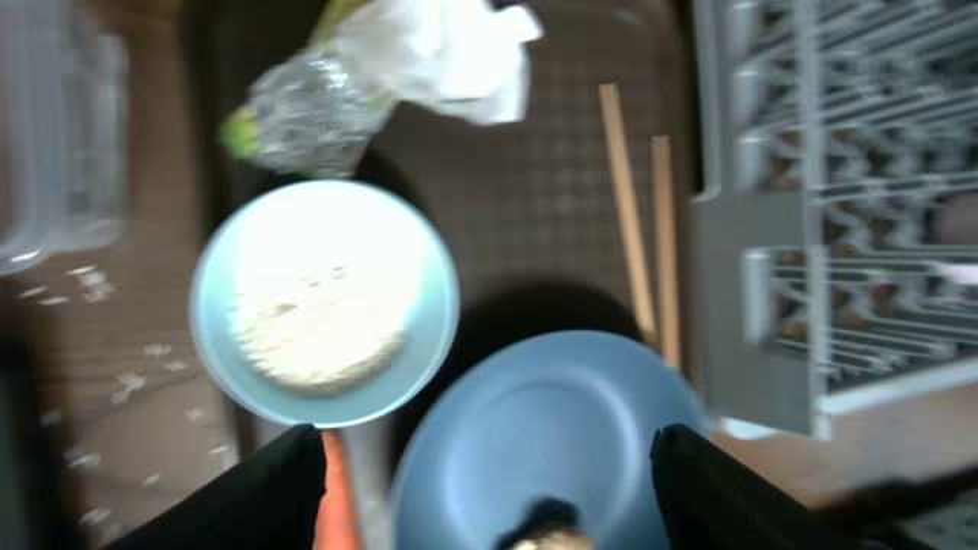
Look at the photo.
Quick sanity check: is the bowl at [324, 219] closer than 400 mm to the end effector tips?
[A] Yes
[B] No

A

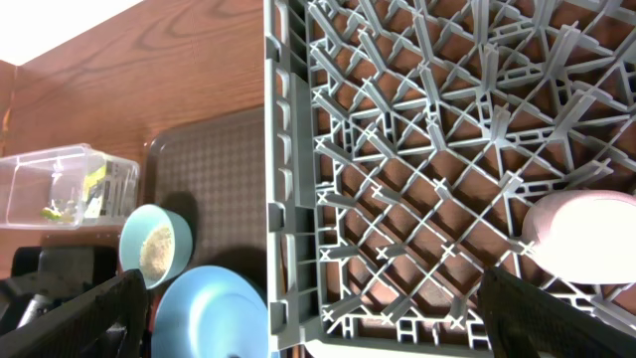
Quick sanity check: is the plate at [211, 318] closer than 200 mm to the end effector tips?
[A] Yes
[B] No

B

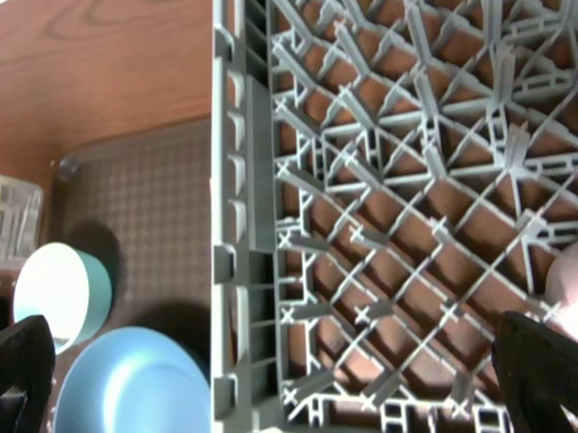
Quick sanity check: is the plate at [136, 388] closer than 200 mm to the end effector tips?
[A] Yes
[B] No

B

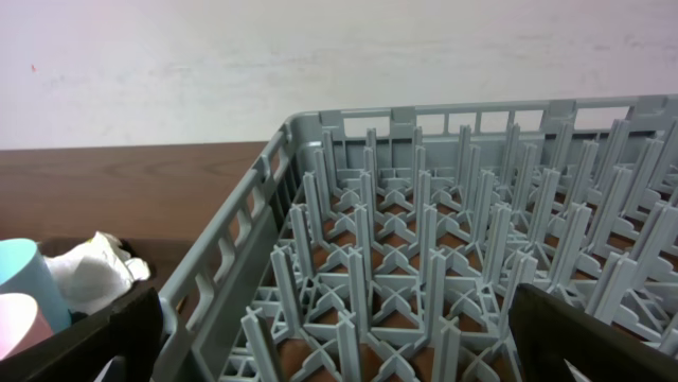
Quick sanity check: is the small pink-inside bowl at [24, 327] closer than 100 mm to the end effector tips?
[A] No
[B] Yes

A

